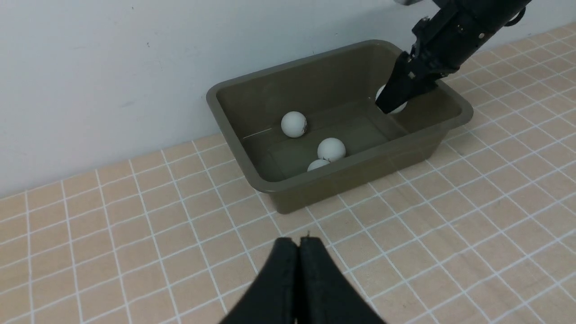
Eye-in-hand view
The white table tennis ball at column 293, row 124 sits 60.3 centimetres from the camera.
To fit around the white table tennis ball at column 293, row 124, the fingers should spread 3.9 centimetres.
